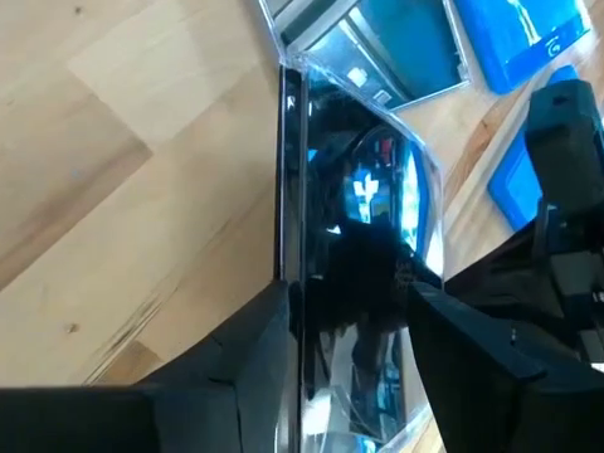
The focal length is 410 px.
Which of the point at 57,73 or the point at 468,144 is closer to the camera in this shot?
the point at 57,73

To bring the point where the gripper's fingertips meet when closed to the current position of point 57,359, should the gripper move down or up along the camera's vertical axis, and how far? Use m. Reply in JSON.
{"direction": "down", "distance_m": 0.024}

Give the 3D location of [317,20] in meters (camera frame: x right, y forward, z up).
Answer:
(0.007, 0.186, 0.094)

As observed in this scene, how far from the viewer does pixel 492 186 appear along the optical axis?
0.265 meters

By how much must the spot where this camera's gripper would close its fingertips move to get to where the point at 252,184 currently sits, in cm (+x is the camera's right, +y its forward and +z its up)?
(-3.4, 6.4, 3.7)

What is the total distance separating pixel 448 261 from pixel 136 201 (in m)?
0.181

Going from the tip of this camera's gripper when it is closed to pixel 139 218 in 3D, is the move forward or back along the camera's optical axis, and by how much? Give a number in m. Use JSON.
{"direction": "forward", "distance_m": 0.039}

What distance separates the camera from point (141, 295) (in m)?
0.148

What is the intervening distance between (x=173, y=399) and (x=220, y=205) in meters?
0.130

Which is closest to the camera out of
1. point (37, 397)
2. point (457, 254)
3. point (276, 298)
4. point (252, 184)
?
point (37, 397)

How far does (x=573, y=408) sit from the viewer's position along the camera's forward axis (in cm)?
4.7

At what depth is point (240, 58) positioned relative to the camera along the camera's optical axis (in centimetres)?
17.0

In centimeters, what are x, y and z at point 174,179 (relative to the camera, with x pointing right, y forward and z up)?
(-4.8, 15.5, 1.8)

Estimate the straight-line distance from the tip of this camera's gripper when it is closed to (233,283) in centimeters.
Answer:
7.2

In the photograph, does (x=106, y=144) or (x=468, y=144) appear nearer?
(x=106, y=144)

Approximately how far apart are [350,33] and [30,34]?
133mm

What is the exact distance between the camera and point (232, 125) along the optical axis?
0.168 m

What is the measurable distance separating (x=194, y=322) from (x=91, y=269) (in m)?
0.042

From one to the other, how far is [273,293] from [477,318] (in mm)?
45

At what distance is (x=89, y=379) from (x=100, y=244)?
0.046 m

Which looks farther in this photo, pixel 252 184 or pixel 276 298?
pixel 252 184

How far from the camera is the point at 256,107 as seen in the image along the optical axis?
174 mm

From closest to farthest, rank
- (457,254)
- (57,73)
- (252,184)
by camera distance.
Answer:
(57,73)
(252,184)
(457,254)

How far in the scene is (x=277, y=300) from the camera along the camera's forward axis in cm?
9.2

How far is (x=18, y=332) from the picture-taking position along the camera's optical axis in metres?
0.127

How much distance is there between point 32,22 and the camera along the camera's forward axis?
12.9cm

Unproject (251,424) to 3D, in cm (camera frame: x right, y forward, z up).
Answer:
(-0.8, 6.7, -3.3)
